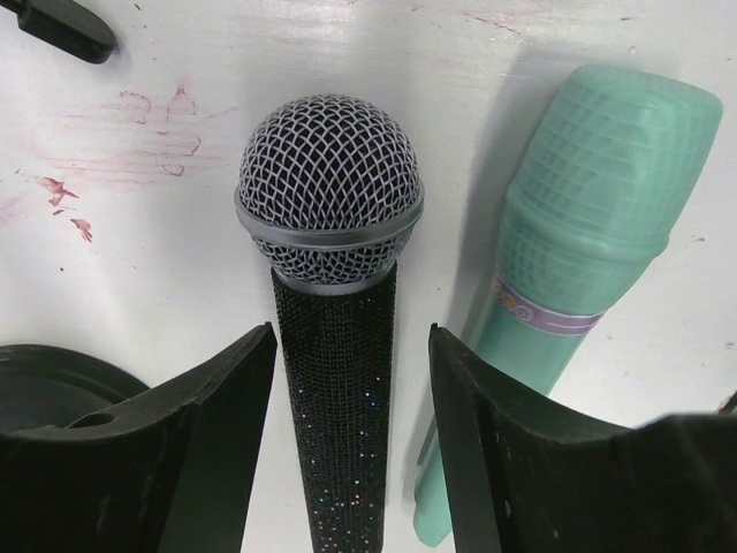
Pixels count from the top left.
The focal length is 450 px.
Operator: Starting above the green microphone @ <576, 230>, does the gripper need to move left in the image to reach the black glitter microphone @ <334, 288>?
Robot: yes
Operator: A mislabeled point sits on the black glitter microphone @ <334, 288> although it was supposed to mark the green microphone @ <576, 230>. Is the mistake an offset to the right or left?
Robot: left
